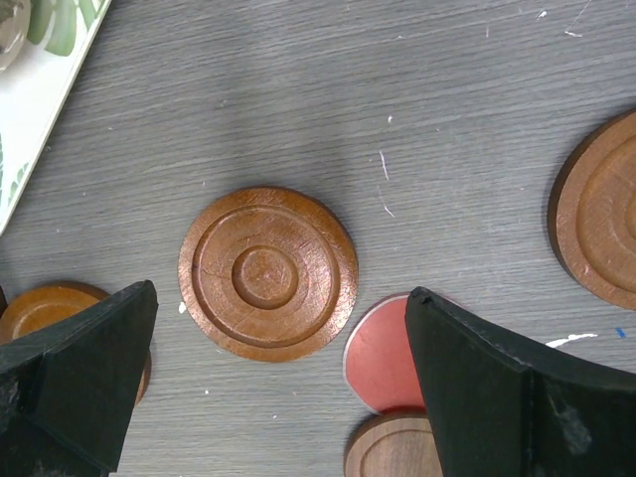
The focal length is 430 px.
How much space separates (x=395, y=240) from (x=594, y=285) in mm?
107

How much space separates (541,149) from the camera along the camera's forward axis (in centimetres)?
23.6

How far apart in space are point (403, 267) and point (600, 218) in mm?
103

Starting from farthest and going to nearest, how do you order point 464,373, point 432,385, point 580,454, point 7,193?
point 7,193
point 432,385
point 464,373
point 580,454

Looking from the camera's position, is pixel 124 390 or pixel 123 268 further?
pixel 123 268

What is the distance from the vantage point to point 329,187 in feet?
0.818

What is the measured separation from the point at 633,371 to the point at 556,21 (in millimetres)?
200

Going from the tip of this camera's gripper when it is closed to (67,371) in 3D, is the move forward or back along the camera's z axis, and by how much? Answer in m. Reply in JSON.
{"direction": "back", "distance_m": 0.062}

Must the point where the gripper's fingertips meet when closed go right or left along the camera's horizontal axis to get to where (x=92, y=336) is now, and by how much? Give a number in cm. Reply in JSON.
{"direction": "left", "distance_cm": 4.0}

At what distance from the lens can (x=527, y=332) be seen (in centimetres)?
26.1

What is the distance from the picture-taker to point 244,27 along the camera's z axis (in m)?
0.232

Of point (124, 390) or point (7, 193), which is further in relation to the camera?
point (7, 193)

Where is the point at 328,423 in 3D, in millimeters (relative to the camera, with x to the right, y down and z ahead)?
(7, 124, 286)

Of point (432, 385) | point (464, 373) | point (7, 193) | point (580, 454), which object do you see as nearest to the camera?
point (580, 454)

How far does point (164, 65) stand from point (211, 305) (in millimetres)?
144

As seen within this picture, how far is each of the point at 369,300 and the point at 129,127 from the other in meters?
0.178

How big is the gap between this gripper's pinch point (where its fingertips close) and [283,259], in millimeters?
106

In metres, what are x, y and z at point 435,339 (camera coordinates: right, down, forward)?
(0.032, 0.028, 0.121)

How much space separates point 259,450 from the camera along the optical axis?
0.972ft

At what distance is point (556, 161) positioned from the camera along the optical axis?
237 millimetres

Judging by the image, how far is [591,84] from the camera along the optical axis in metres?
0.227

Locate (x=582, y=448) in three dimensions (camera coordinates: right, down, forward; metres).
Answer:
(0.038, 0.030, 0.064)

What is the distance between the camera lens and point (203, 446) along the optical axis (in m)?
0.299

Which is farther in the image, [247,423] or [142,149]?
[247,423]

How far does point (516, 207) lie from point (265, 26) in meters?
0.168

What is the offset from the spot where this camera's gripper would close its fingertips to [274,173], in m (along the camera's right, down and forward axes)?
(-0.012, -0.058, 0.101)

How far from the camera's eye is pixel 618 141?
0.222m
